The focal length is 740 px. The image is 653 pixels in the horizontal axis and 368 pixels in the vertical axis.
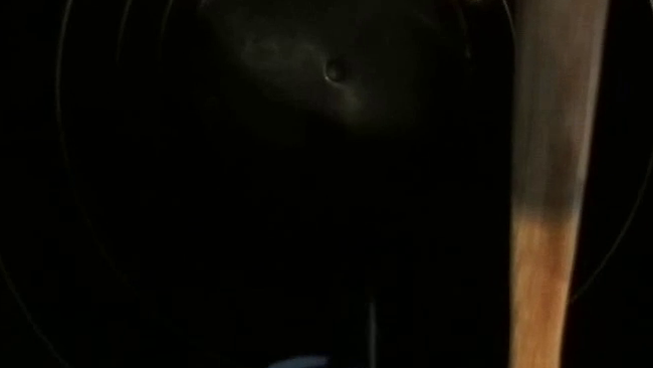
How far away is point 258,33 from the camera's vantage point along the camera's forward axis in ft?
1.372

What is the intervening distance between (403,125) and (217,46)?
0.377 ft

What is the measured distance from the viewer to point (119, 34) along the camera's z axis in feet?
0.995

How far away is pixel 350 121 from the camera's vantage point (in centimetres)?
43.7

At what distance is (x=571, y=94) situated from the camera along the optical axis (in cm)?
15.2

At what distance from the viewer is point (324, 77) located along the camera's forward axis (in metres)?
0.429

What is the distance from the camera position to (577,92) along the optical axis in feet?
0.497

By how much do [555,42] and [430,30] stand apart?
28.9 centimetres

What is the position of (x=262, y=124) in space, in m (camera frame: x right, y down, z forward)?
(-0.035, -0.034, 0.429)

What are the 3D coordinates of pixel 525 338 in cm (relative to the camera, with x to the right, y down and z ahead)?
(4.7, 3.7, 17.0)

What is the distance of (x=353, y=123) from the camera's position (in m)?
0.438

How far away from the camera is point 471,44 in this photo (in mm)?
434

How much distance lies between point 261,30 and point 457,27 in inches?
4.43

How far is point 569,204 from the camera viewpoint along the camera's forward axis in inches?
6.27

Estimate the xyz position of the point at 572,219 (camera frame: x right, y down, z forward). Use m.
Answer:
(0.055, 0.008, 0.161)
